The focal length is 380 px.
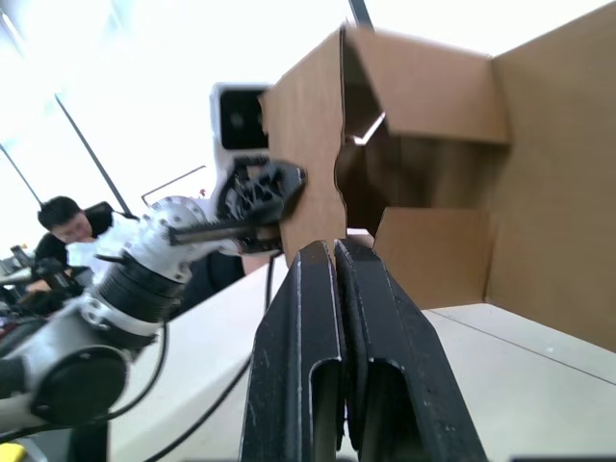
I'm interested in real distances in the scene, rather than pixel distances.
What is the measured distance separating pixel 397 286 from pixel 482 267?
8.9 cm

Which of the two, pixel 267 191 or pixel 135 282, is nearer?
pixel 267 191

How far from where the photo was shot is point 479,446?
0.169ft

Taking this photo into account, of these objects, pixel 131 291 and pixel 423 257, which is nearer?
pixel 423 257

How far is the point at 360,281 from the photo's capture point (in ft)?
0.237

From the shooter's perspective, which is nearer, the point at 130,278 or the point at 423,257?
the point at 423,257

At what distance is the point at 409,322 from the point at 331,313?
0.045 feet

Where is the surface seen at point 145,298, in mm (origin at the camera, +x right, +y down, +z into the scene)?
(-122, 52, 283)

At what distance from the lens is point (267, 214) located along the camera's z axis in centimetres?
19.4

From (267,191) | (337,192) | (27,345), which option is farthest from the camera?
(27,345)

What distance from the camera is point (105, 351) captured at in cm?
27.0

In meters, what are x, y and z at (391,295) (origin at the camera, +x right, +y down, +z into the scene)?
(0.015, 0.012, 0.070)

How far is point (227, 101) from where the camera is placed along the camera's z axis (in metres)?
0.221

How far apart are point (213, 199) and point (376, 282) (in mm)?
194

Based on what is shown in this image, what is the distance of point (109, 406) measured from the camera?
28.3 cm

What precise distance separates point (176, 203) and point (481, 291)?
0.221 m

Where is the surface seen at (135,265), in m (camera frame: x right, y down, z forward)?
(-0.127, 0.027, 0.278)

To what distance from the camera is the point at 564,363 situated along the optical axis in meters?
0.293

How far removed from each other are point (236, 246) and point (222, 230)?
2.7 cm

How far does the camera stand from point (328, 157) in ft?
0.416

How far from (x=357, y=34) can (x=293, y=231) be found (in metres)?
0.087

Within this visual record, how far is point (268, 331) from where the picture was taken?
0.215 feet

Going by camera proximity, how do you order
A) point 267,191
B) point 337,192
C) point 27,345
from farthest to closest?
point 27,345, point 267,191, point 337,192
